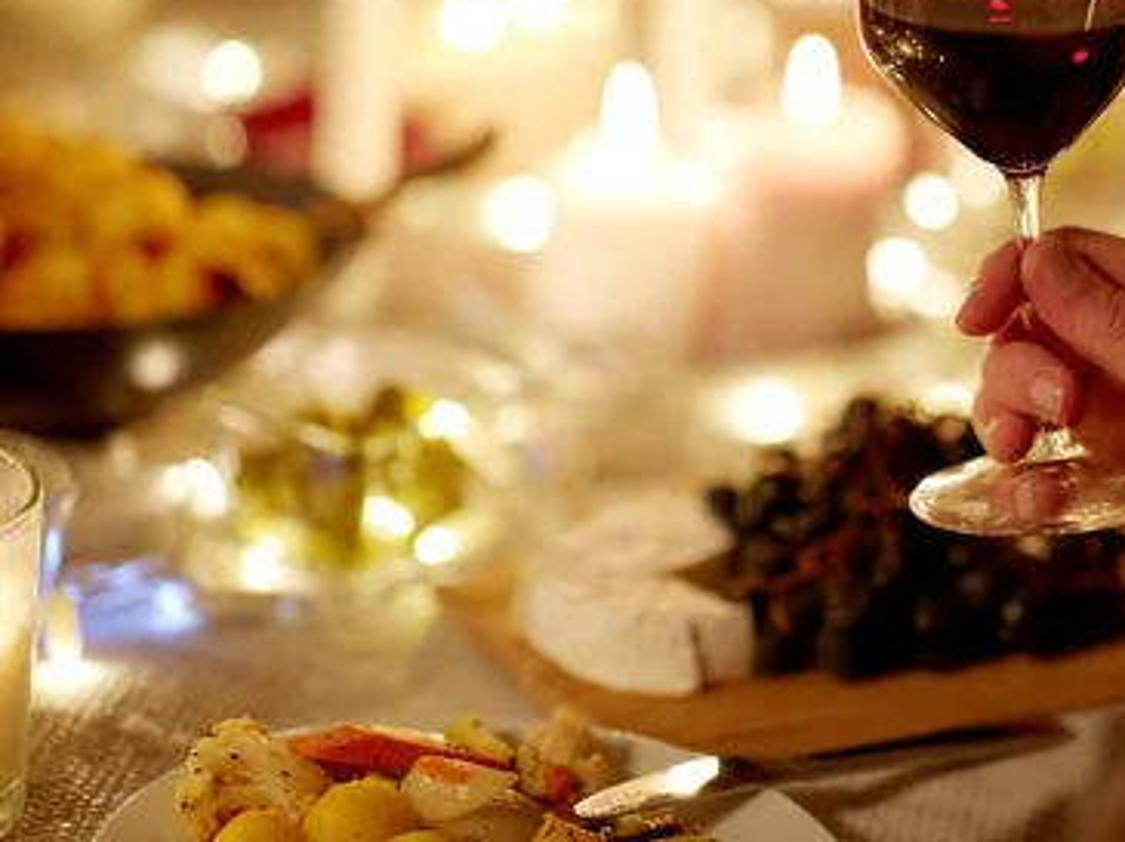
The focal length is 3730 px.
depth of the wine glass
Maybe 109.6 centimetres.

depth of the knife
Maybe 109.4 centimetres.

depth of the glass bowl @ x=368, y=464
Maybe 122.4 centimetres.

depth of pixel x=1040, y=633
Maybe 116.8 centimetres.

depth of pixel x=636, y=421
Maybe 141.5 centimetres.

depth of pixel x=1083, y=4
Maybe 110.3 centimetres.

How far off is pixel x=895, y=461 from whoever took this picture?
It's roughly 118.7 centimetres from the lens.

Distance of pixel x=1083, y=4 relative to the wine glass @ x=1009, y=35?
I get 2.5 centimetres.

